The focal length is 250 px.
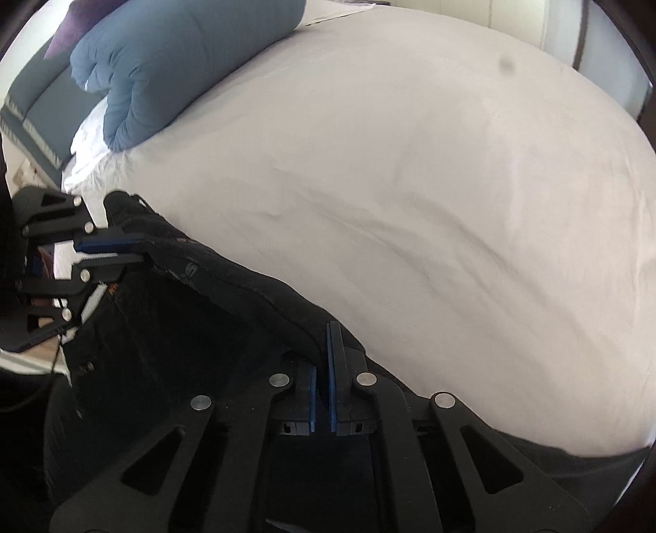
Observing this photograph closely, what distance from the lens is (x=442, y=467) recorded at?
4.7 cm

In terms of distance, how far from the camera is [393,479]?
0.039 m

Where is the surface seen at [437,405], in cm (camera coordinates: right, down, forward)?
(3.3, 3.9, 6.5)

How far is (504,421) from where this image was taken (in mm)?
140

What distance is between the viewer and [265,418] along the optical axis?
0.061 m

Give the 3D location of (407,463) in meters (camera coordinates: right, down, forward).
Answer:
(0.018, 0.042, 0.044)

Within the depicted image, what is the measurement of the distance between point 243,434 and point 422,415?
52mm

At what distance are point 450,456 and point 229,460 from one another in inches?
2.09

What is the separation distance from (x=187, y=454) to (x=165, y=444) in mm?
10

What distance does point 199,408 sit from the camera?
5.9 centimetres

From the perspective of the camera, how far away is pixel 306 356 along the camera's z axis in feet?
0.332

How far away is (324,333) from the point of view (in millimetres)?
107

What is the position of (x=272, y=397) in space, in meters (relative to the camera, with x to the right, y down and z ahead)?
(-0.017, 0.037, 0.070)

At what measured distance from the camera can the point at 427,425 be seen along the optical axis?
0.063m

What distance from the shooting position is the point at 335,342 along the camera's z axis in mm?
98

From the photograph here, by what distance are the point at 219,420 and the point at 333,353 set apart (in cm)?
4.9

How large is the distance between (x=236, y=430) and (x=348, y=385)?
0.129 feet
